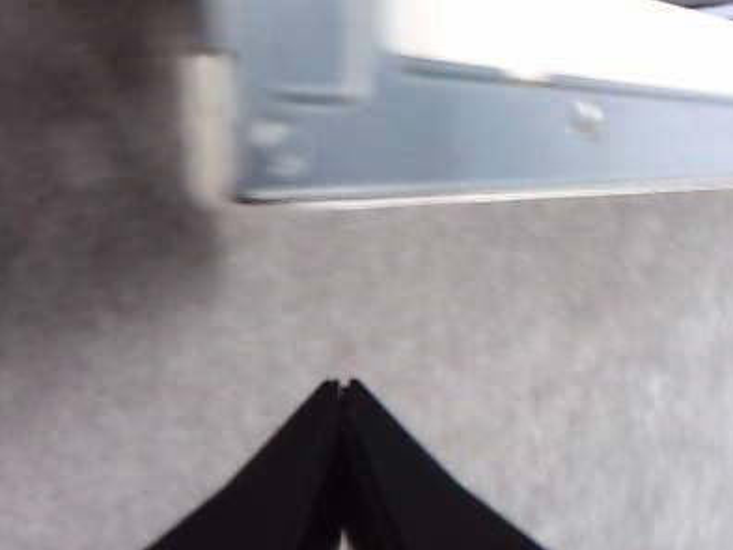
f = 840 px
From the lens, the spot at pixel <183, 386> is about 16 cm away.
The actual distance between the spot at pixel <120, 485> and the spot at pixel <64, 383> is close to 2 cm.
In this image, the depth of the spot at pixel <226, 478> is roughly 17 cm.
